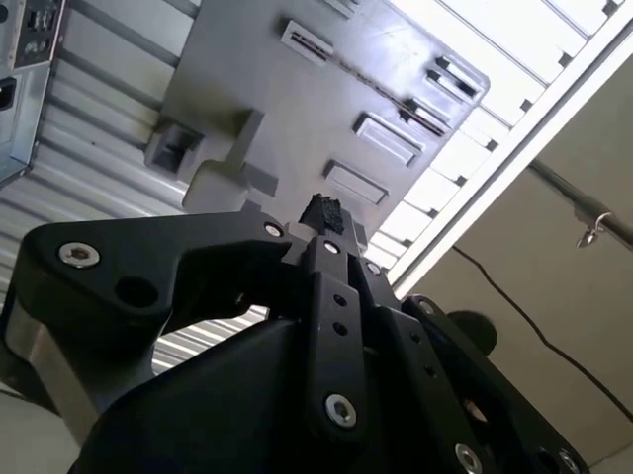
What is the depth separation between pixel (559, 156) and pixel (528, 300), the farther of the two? roughly 12 in
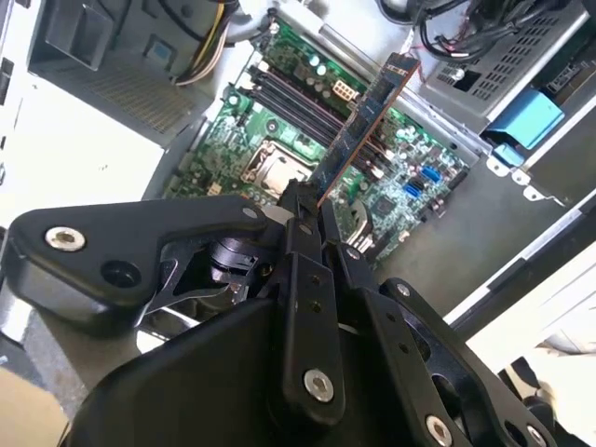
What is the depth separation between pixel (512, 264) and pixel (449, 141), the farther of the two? roughly 5 in
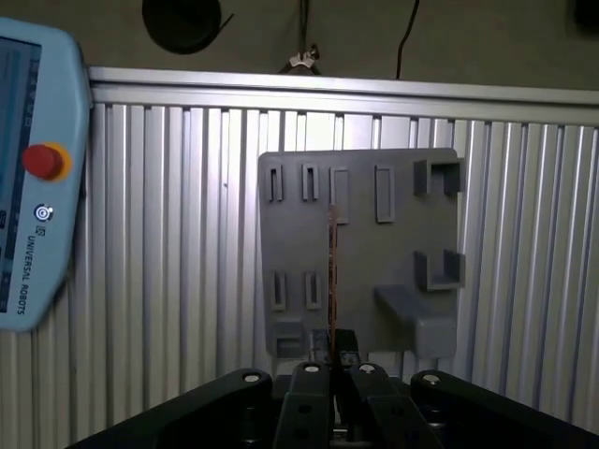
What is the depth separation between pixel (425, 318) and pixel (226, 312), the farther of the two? roughly 5 in
